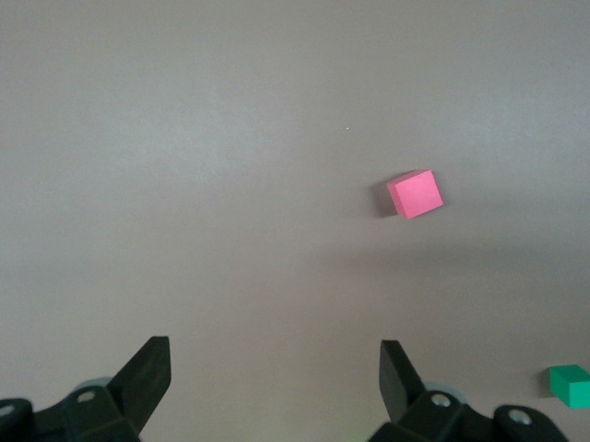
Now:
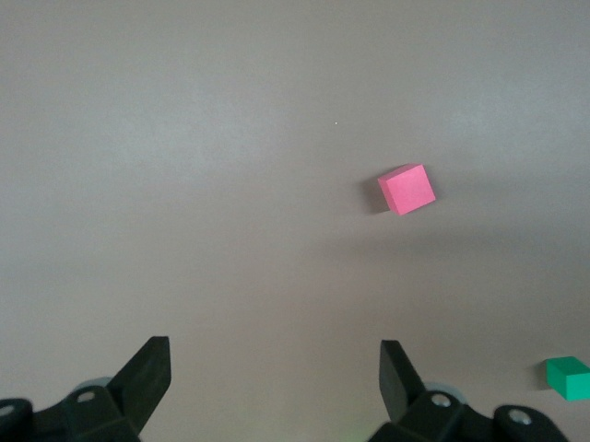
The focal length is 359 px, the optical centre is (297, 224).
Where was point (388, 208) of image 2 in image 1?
[396, 212]
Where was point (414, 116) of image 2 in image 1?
[423, 123]
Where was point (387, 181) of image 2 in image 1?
[396, 186]
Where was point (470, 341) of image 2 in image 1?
[474, 346]
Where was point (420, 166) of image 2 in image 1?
[429, 171]
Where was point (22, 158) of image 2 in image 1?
[44, 154]
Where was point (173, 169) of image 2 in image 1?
[188, 169]
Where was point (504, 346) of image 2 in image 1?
[508, 352]
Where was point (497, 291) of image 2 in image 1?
[501, 297]
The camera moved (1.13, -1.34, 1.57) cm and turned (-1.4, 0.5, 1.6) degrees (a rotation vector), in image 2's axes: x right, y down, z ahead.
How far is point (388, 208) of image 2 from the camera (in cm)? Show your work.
Same point in image 1: (396, 212)
Lens distortion: small
Corrected for the turn = (396, 212) rotated by (1.4, -0.5, -1.6) degrees = (392, 201)
Parallax in y = 201 − 208 = -7 px, too small to triangulate
Depth by eye ≈ 60.2 cm
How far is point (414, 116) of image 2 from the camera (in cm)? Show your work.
Same point in image 1: (423, 123)
Lens distortion: small
Corrected for the turn = (423, 123) rotated by (1.4, -0.5, -1.6) degrees = (417, 110)
Parallax in y = 110 − 116 = -6 px, too small to triangulate
Depth by eye ≈ 57.5 cm
